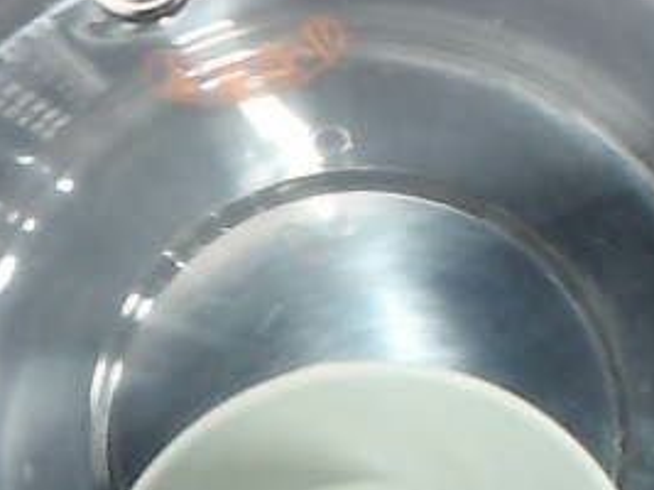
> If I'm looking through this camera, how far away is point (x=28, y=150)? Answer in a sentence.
The z-distance from the camera to point (x=28, y=150) is 8.6in.
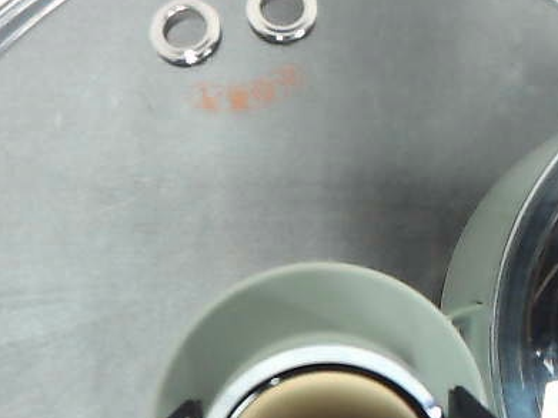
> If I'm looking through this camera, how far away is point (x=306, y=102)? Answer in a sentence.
The z-distance from the camera to point (x=306, y=102) is 16.4in.
